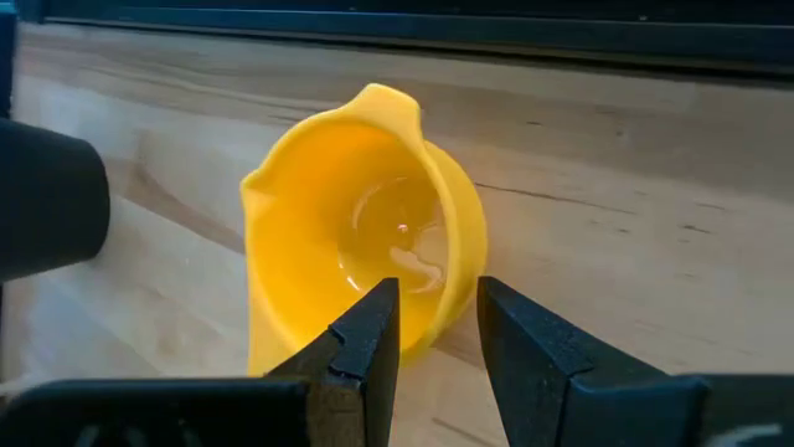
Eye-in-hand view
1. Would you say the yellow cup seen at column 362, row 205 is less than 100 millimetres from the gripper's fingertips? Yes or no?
yes
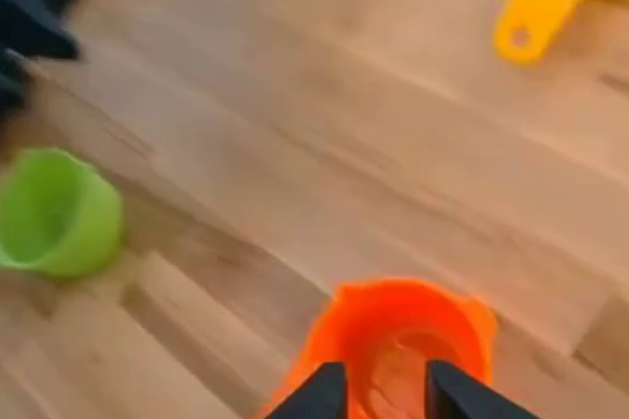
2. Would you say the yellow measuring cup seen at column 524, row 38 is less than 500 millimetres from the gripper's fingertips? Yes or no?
yes
